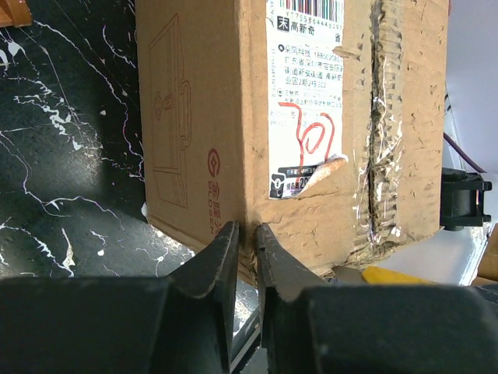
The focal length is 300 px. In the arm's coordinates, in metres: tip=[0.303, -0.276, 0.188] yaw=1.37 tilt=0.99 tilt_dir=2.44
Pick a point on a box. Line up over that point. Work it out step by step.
Box: pixel (292, 113)
Spot straight below the gripper: (201, 218)
Error right in the image ≈ 0.020 m
Error up in the image ≈ 0.058 m
Image right, in the arm's axes = (cos(yaw), sin(yaw)) = (cos(1.37), sin(1.37)) = (0.199, 0.980)
Image up, in the arm's axes = (-sin(yaw), cos(yaw)) = (-0.980, 0.199)
Move = error right * image right + error up * image up = 0.020 * (0.199, 0.980) + 0.058 * (-0.980, 0.199) = (-0.053, 0.031) m
New position = tip + move = (0.303, -0.276) + (-0.053, 0.031) = (0.250, -0.245) m
Distance to move = sqrt((-0.053)^2 + 0.031^2) = 0.061 m
Lined up before moving (within 0.02 m)? 0.061 >= 0.02, so no
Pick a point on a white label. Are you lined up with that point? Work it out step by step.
White label: pixel (303, 27)
Spot straight below the gripper: (201, 218)
Error right in the image ≈ 0.025 m
Error up in the image ≈ 0.100 m
Image right, in the arm's axes = (cos(yaw), sin(yaw)) = (cos(1.37), sin(1.37)) = (0.199, 0.980)
Image up, in the arm's axes = (-sin(yaw), cos(yaw)) = (-0.980, 0.199)
Move = error right * image right + error up * image up = 0.025 * (0.199, 0.980) + 0.100 * (-0.980, 0.199) = (-0.093, 0.044) m
New position = tip + move = (0.303, -0.276) + (-0.093, 0.044) = (0.210, -0.232) m
Distance to move = sqrt((-0.093)^2 + 0.044^2) = 0.103 m
Lined up (within 0.02 m)? 0.103 >= 0.02, so no
